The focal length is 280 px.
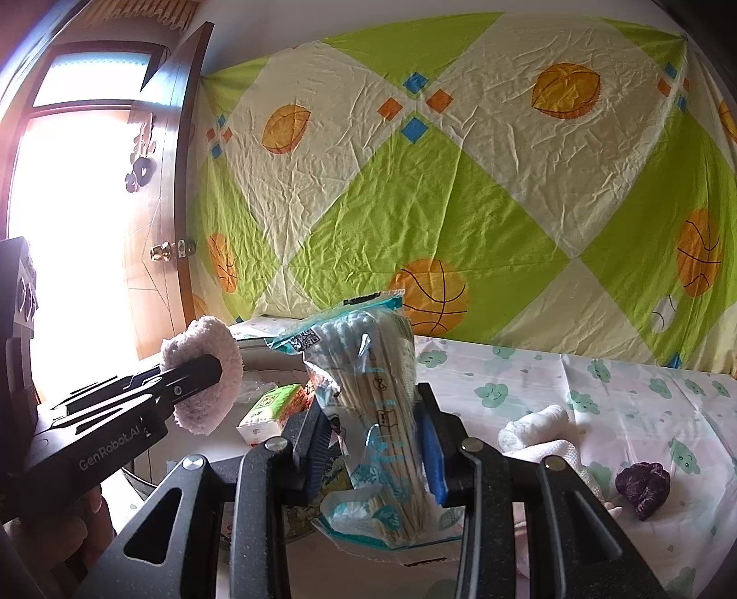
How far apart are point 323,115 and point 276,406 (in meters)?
0.526

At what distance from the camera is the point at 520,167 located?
342 millimetres

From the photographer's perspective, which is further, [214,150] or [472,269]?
[214,150]

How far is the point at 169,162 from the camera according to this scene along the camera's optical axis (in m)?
0.628

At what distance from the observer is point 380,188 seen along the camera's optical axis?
1.479 ft

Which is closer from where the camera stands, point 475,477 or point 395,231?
point 475,477

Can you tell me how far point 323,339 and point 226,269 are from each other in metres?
0.713

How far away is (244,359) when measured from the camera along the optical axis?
357 millimetres

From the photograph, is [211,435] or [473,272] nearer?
[211,435]

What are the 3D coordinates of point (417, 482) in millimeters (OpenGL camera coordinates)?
(17, -60, -90)

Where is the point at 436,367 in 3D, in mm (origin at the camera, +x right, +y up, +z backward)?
(96, -75, -408)

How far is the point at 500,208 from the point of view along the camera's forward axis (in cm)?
37.6

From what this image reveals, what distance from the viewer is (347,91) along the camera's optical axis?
417 mm

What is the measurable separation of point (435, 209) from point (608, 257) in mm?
303

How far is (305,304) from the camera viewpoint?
610mm

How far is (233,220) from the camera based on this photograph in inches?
24.75

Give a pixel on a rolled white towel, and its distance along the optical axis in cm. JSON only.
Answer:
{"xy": [535, 426], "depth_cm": 21.3}

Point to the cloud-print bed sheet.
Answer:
[622, 392]

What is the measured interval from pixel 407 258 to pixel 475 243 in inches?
4.67

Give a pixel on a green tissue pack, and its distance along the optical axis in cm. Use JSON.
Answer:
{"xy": [272, 413], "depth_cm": 23.0}

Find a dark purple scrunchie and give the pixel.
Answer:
(643, 489)
